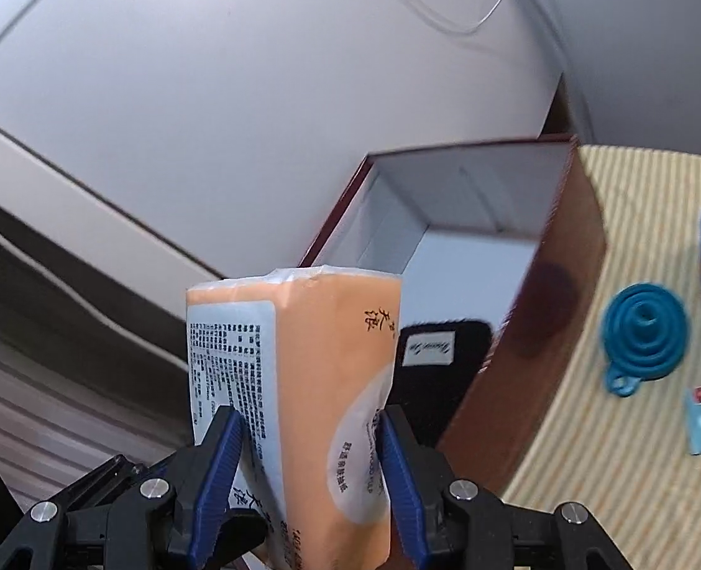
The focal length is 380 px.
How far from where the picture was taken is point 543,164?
0.671ft

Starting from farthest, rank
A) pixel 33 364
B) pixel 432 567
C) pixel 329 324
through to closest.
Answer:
pixel 33 364
pixel 329 324
pixel 432 567

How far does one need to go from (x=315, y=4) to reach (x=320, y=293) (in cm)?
29.4

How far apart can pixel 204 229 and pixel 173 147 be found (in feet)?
0.20

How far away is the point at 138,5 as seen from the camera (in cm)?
18.4

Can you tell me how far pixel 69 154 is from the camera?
0.18 m

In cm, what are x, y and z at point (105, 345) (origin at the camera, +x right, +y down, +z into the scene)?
(-24.2, 5.7, 32.1)

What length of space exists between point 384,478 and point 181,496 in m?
0.06

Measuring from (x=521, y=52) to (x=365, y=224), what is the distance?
391 mm

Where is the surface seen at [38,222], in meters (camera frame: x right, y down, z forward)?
(-0.187, -0.043, 0.174)

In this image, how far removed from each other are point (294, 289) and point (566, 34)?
26.38 inches

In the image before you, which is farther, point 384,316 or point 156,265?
point 156,265

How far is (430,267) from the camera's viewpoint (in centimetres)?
33.8

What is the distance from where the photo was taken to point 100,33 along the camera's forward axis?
175 mm

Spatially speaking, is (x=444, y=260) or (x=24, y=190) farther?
(x=444, y=260)

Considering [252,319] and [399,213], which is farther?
[399,213]

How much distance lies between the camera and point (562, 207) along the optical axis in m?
0.17

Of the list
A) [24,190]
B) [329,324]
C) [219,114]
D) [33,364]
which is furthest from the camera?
[33,364]

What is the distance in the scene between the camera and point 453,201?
1.001 ft

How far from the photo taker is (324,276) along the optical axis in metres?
0.09

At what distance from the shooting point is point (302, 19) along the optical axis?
258 millimetres

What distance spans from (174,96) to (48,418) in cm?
32.8

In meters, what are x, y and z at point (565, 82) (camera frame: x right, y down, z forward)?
(0.393, -0.364, 0.537)
